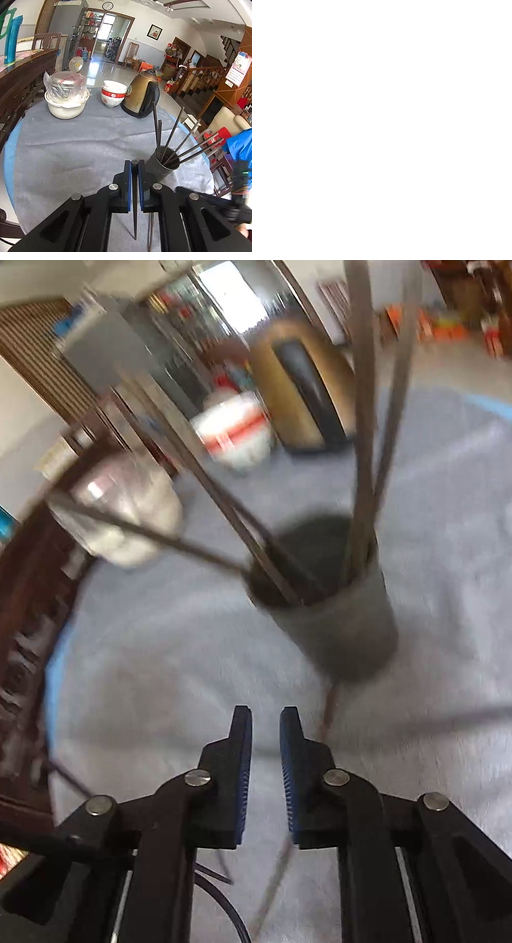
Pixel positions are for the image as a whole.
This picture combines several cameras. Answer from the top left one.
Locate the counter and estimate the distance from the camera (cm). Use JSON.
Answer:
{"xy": [65, 151], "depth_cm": 32.2}

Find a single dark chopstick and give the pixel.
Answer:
(135, 203)

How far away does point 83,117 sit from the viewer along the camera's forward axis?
46.1cm

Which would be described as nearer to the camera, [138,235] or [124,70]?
[138,235]

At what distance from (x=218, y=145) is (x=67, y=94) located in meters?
1.847

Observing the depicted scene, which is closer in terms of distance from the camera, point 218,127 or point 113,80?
point 218,127

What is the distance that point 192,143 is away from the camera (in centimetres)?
54.0

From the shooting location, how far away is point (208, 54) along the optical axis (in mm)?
3999

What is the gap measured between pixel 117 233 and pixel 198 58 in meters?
6.443

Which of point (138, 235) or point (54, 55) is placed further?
point (54, 55)

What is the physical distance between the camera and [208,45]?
345.1 cm

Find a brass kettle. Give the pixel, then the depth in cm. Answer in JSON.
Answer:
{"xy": [142, 93], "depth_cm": 50.8}

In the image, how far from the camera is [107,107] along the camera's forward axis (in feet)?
1.844

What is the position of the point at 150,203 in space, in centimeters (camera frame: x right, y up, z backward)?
(1.5, -4.8, -6.2)

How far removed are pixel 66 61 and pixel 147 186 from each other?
9.604 feet

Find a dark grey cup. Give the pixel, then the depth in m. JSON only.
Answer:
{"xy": [160, 167], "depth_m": 0.275}

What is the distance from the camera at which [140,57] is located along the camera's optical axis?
13.405 feet

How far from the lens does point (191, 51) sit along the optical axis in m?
3.998

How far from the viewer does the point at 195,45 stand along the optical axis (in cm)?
376.7

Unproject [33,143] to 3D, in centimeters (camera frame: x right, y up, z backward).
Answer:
(-29.8, -4.9, -29.5)

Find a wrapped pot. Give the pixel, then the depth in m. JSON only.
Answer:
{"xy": [67, 91], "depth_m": 0.345}

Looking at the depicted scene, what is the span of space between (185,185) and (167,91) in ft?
10.795
